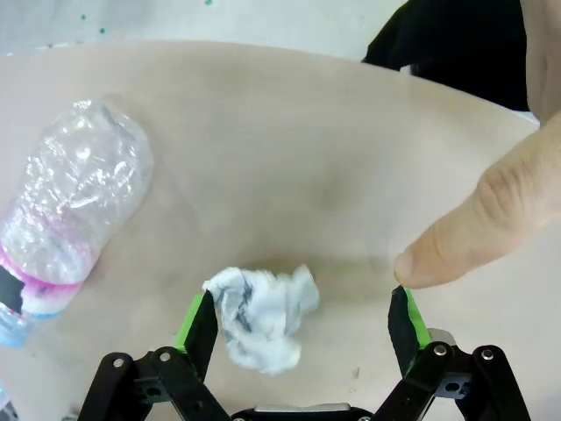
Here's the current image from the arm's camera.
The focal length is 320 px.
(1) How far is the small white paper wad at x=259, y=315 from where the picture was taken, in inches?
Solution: 5.5
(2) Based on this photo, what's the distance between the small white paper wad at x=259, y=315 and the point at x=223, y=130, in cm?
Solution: 8.8
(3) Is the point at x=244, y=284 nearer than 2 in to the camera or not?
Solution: no
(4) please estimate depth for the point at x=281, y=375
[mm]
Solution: 175
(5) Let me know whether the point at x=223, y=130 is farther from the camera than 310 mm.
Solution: no
